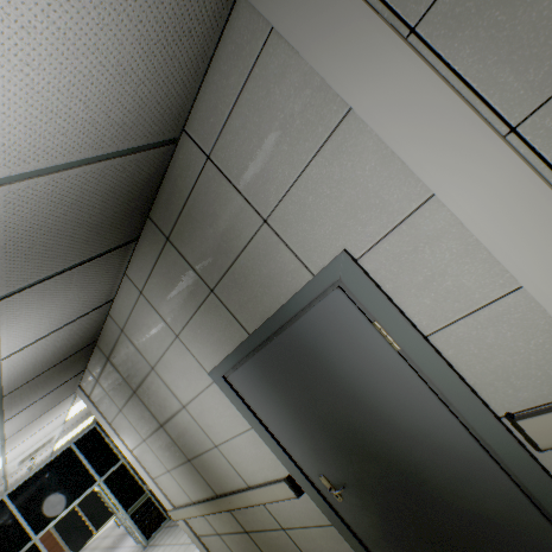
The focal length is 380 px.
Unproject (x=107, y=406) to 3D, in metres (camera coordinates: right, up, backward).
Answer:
(-2.26, -1.75, -5.32)

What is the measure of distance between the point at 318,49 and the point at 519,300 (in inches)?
50.0

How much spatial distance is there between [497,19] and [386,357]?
4.94ft

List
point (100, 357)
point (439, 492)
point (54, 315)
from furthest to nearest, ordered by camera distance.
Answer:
point (100, 357) → point (54, 315) → point (439, 492)

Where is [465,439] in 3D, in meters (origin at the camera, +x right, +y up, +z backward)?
(0.96, -0.82, -1.92)

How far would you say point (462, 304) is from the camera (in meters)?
1.62

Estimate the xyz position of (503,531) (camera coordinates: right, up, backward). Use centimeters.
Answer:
(121, -134, -204)

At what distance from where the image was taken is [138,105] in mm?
1702

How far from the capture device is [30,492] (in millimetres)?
9660

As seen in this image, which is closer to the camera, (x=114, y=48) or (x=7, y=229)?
(x=114, y=48)

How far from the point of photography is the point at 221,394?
129 inches

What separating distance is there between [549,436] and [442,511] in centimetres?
97

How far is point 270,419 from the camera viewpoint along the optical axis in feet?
9.67

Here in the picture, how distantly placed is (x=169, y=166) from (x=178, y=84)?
0.66 m

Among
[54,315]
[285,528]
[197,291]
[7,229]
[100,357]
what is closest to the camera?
[7,229]

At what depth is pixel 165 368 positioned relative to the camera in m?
3.69

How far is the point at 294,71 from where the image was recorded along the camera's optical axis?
1.59 meters

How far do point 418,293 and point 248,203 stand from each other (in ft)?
3.31

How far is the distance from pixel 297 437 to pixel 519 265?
203 cm

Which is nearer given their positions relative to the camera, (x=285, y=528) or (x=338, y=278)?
(x=338, y=278)

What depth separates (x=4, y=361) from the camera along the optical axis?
304 centimetres

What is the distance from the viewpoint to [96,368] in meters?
4.89

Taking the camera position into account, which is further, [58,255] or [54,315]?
[54,315]
